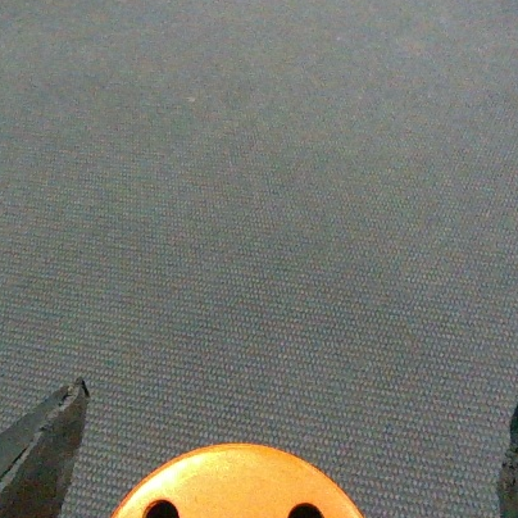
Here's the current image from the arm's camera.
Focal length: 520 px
What is the separation between the fingertips and the orange cap at column 233, row 514?
a. 2.7 cm
b. 1.4 cm
c. 0.7 cm
a
